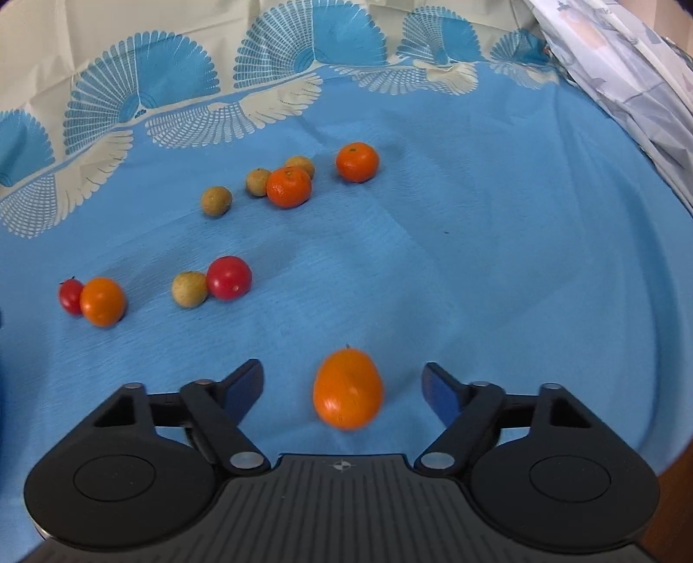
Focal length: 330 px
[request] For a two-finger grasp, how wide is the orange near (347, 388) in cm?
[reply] approximately 3.3 cm
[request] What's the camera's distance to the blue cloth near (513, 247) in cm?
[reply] approximately 21.8 cm
